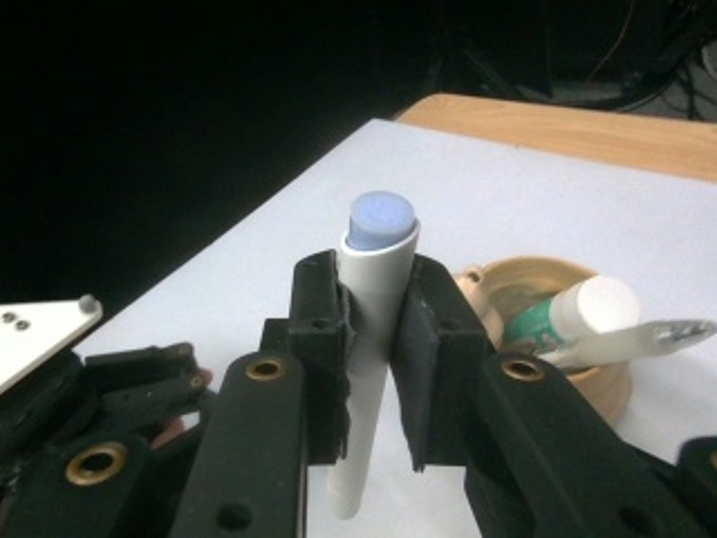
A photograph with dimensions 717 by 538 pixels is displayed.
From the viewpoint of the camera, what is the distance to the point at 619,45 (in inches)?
52.89

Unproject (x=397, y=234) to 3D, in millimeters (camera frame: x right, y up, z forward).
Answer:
(6, 6, 84)

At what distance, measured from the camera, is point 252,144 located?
1018mm

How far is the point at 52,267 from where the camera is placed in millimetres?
831

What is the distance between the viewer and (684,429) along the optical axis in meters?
0.247

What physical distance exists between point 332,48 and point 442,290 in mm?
1126

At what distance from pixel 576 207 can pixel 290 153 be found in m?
0.803

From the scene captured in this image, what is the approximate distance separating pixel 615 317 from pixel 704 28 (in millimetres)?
1750

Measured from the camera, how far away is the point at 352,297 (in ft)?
0.306

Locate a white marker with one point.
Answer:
[366,370]

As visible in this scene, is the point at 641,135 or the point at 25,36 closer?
the point at 641,135

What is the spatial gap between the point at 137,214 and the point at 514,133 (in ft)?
2.299

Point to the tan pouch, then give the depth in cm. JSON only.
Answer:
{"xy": [610, 393], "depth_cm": 21.7}

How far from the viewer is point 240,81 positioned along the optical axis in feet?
3.165

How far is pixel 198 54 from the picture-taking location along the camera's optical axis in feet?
2.948

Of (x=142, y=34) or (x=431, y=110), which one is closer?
(x=431, y=110)

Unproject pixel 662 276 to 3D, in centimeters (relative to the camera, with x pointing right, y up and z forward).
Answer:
(18.5, -0.5, 31.3)

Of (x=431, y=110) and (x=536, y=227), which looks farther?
(x=431, y=110)

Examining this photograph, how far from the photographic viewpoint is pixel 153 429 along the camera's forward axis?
21.8 cm
